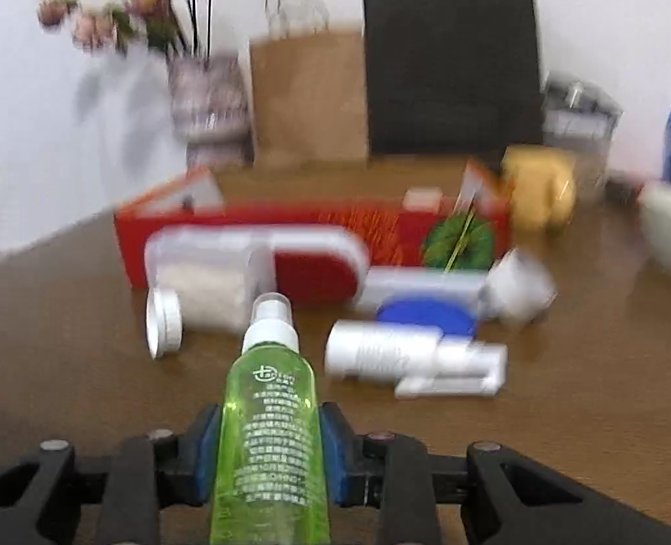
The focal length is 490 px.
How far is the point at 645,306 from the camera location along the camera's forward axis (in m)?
0.34

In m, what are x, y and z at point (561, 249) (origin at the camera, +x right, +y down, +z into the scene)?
(0.236, -0.026, 0.468)

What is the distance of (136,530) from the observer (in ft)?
0.19

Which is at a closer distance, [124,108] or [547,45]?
[547,45]

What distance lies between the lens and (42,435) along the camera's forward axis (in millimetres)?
224

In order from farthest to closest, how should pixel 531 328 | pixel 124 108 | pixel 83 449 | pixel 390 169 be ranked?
pixel 124 108
pixel 390 169
pixel 531 328
pixel 83 449

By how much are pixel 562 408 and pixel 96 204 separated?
41.43 inches

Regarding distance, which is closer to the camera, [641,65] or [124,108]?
[641,65]

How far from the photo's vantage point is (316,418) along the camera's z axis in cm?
13.4

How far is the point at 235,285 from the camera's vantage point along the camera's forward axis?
0.31 metres

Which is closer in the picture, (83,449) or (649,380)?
(83,449)

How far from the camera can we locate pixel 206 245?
315mm

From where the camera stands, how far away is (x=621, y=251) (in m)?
0.46

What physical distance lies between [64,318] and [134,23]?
60.1cm

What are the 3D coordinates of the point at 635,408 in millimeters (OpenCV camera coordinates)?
(173, 73, 230)

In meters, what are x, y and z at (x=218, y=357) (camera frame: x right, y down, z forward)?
(-0.074, 0.054, 0.302)

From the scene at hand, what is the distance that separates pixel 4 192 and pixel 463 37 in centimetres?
117.9

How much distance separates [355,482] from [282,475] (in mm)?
23

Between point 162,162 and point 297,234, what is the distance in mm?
699

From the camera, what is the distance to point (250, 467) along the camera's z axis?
0.11m

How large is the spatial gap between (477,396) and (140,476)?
0.707 feet

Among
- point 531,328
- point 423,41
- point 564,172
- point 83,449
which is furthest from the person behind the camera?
point 423,41

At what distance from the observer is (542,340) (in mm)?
306
